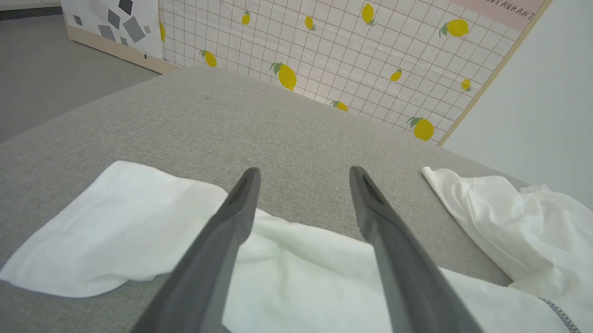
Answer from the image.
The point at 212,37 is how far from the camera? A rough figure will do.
90 centimetres or so.

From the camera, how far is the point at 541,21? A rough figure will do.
Close to 72 centimetres.

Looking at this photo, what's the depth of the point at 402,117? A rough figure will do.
Estimated at 90 centimetres.

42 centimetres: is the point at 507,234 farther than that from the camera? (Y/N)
N

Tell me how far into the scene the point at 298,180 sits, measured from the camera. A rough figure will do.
24 centimetres or so.

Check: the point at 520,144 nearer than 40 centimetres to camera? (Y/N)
N

